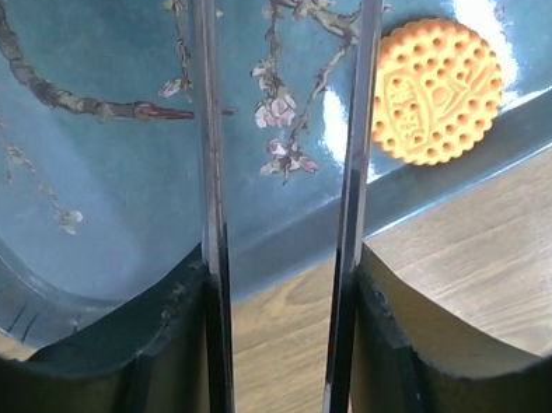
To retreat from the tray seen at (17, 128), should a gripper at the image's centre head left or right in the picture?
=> right
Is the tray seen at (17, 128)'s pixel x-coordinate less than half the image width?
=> yes
